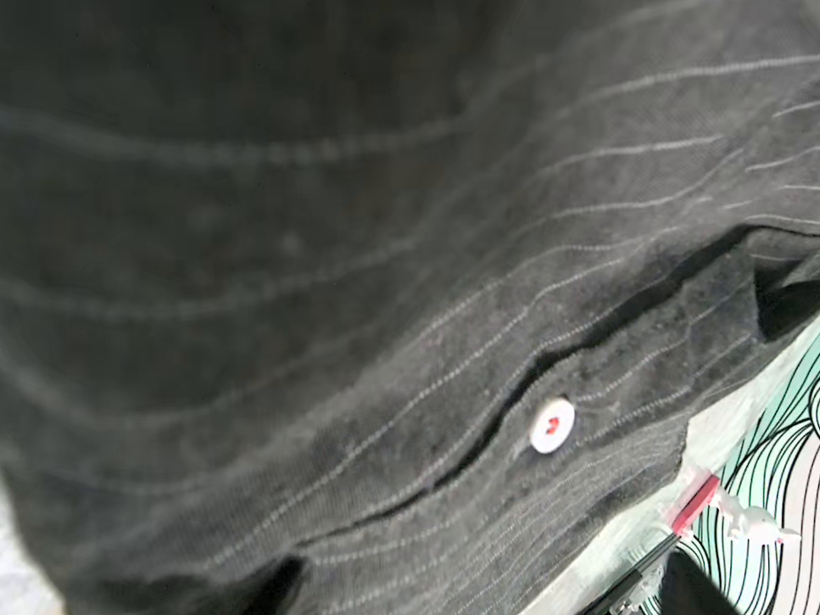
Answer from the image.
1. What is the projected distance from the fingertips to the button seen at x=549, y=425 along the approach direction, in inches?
1.6 in.
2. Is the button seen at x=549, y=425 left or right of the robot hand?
Right.
